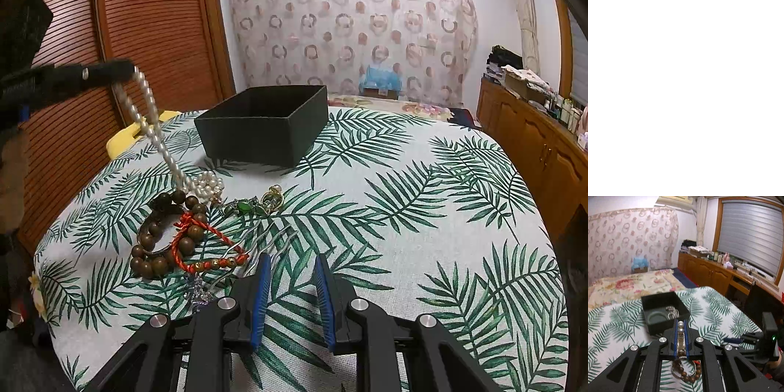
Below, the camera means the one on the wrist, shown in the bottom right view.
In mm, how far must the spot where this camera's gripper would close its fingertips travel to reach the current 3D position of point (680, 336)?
21

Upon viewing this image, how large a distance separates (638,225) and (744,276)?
2.212 meters

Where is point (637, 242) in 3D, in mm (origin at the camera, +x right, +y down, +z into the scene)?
(-1008, -1119, 1557)

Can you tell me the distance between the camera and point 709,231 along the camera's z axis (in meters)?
1.768

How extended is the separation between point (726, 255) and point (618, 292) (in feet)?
5.617

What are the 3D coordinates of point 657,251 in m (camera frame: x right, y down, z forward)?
(-0.634, -0.992, 1.900)

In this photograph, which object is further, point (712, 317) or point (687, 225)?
point (687, 225)

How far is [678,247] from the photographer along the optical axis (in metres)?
2.154

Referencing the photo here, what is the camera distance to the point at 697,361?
183 millimetres

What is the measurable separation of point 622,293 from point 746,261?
1.969 meters

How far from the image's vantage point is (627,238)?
136.9 cm

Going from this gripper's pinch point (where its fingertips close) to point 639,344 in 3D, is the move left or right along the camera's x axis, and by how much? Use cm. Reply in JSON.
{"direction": "left", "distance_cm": 11.9}

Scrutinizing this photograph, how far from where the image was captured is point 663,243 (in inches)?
73.30

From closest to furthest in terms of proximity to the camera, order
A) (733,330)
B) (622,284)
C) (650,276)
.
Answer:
1. (733,330)
2. (622,284)
3. (650,276)

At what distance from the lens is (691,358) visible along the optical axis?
0.206 ft

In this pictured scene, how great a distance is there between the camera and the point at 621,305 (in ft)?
1.010

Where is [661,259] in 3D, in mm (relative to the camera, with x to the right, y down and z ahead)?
(-575, -827, 2044)

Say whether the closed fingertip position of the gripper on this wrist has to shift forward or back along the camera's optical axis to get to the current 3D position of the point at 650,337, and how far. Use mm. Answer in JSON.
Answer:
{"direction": "forward", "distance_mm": 103}

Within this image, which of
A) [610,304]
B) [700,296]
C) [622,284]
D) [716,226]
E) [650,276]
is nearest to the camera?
[700,296]

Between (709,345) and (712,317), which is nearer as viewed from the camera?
(709,345)

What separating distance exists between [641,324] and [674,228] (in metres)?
2.255

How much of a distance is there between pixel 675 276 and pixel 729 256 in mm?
1057

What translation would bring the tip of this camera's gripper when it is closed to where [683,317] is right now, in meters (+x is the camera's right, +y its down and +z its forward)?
(0.001, 0.027, 0.131)

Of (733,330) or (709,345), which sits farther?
(733,330)

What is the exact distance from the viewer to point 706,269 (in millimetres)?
1621

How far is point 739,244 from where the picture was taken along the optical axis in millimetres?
1359

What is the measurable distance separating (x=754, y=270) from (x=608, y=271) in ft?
9.311
